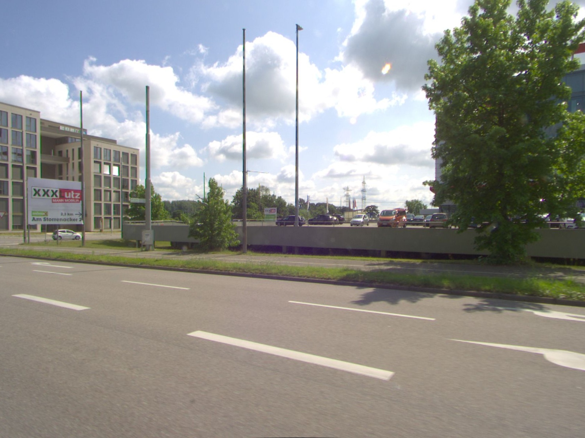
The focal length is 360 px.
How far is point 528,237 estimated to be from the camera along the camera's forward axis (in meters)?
12.2

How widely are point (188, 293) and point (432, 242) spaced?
14.4 m

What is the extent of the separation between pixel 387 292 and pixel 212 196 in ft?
48.2

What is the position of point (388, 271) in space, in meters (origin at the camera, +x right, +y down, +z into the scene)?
(2.90, 1.52, 10.80)

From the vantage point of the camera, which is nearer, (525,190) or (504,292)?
(504,292)

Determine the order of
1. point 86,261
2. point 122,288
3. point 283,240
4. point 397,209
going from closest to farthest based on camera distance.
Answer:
point 122,288
point 86,261
point 283,240
point 397,209

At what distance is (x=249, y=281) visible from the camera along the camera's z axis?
35.3ft

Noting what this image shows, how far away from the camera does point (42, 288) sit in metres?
9.25

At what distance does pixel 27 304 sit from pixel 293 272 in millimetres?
6657

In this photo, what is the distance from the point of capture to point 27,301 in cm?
760

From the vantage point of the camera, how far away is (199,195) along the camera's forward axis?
835 inches

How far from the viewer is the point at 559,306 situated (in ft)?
23.8

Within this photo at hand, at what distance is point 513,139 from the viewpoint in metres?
12.2

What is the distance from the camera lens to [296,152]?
23830 millimetres

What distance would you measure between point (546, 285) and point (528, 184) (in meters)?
4.49

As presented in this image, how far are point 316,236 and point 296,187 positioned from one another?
11.6 ft

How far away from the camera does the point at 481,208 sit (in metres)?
12.7

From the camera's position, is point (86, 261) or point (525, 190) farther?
point (86, 261)

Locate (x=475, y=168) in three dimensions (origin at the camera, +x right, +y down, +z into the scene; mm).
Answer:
(6337, -1680, 12393)

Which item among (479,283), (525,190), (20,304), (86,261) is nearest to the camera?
(20,304)

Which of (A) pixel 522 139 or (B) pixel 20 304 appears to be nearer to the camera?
(B) pixel 20 304

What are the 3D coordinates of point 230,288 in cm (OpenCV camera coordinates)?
(-164, 175, 939)

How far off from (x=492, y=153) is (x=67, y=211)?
3817cm
